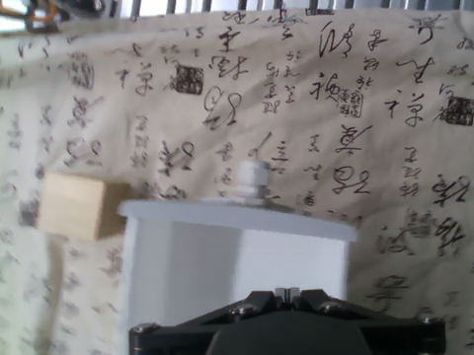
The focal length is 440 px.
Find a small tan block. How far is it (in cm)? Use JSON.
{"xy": [80, 200], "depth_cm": 44.3}
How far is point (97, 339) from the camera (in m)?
0.493
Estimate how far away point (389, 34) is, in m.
0.457
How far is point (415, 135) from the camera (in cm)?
49.2
